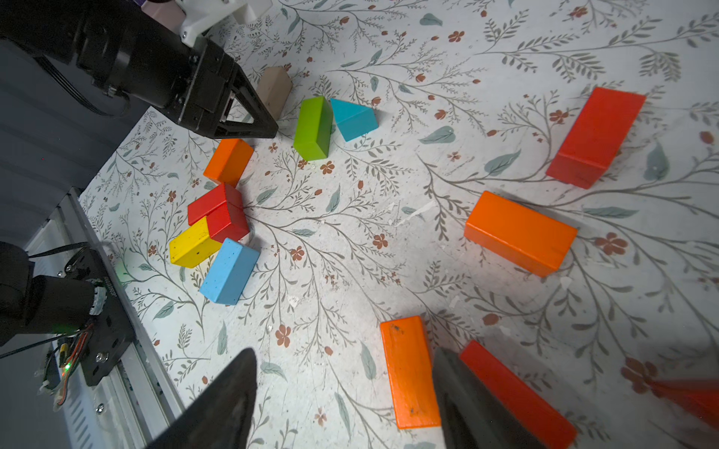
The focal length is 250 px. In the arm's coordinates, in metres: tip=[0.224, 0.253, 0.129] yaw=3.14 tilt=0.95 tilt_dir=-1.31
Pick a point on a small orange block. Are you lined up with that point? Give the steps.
Small orange block: pixel (233, 153)
Going straight down, the gripper lands at: (394, 356)
Offset right in the picture ≈ -0.187 m
Offset up in the picture ≈ 0.209 m
Picture right, in the arm's axes = (cos(yaw), sin(yaw)) = (cos(3.14), sin(3.14)) = (-1.000, 0.002)
Picture up, in the arm's axes = (-sin(yaw), cos(yaw)) = (-0.002, -1.000)
Move = offset right * picture right + offset up * picture up = -0.187 * (-1.000, 0.002) + 0.209 * (-0.002, -1.000) = (0.187, -0.209) m
New position = tip + move = (0.224, 0.253) + (0.187, -0.209) = (0.411, 0.044) m
Length of the move = sqrt(0.187^2 + (-0.209)^2) = 0.280 m
Lined up (within 0.02 m)? 0.280 >= 0.02, so no
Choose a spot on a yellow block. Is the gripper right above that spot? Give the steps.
Yellow block: pixel (193, 247)
Going straight down, the gripper lands at: (394, 356)
Offset right in the picture ≈ -0.218 m
Offset up in the picture ≈ 0.098 m
Picture right, in the arm's axes = (cos(yaw), sin(yaw)) = (cos(3.14), sin(3.14)) = (-1.000, 0.002)
Picture up, in the arm's axes = (-sin(yaw), cos(yaw)) = (-0.002, -1.000)
Move = offset right * picture right + offset up * picture up = -0.218 * (-1.000, 0.002) + 0.098 * (-0.002, -1.000) = (0.218, -0.098) m
New position = tip + move = (0.224, 0.253) + (0.218, -0.098) = (0.442, 0.155) m
Length of the move = sqrt(0.218^2 + (-0.098)^2) = 0.239 m
Lined up (within 0.02 m)? 0.239 >= 0.02, so no
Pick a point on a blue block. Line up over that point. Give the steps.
Blue block: pixel (230, 270)
Going straight down, the gripper lands at: (394, 356)
Offset right in the picture ≈ -0.158 m
Offset up in the picture ≈ 0.069 m
Picture right, in the arm's axes = (cos(yaw), sin(yaw)) = (cos(3.14), sin(3.14)) = (-1.000, 0.002)
Picture up, in the arm's axes = (-sin(yaw), cos(yaw)) = (-0.002, -1.000)
Move = offset right * picture right + offset up * picture up = -0.158 * (-1.000, 0.002) + 0.069 * (-0.002, -1.000) = (0.158, -0.069) m
New position = tip + move = (0.224, 0.253) + (0.158, -0.069) = (0.382, 0.184) m
Length of the move = sqrt(0.158^2 + (-0.069)^2) = 0.172 m
Lined up already (within 0.02 m)? 0.172 >= 0.02, so no
